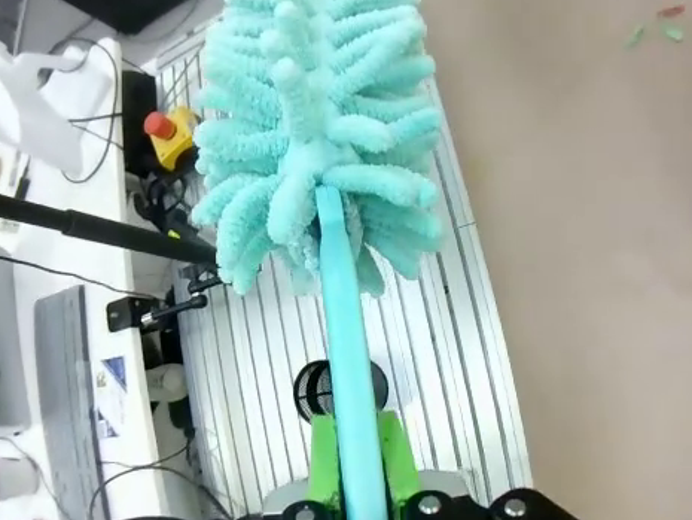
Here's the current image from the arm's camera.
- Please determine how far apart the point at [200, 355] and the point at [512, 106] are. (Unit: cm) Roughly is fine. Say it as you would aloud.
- Fifty-seven centimetres.
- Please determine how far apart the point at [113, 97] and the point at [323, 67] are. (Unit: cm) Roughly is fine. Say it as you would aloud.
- Eighty-two centimetres.
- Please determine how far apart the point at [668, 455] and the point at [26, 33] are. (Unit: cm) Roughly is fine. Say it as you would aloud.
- Three hundred seventy-four centimetres.
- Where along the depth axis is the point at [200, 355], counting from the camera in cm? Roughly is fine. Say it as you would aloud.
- Seventy-nine centimetres.
